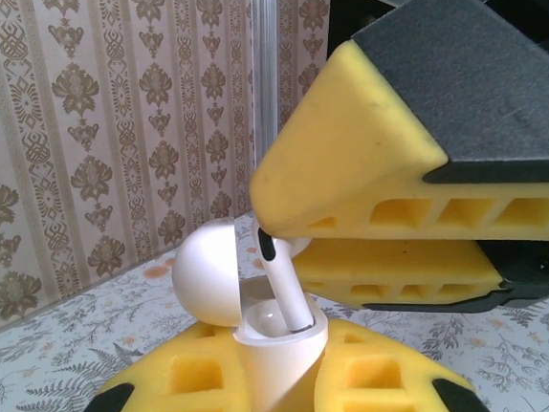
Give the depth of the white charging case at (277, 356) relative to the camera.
7.1 cm
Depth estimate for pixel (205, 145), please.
77.1 cm
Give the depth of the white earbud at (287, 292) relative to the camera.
8.0 cm
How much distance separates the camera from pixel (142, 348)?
45.6 cm
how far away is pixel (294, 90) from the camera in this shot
83.4 cm
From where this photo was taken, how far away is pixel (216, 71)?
75.3 cm
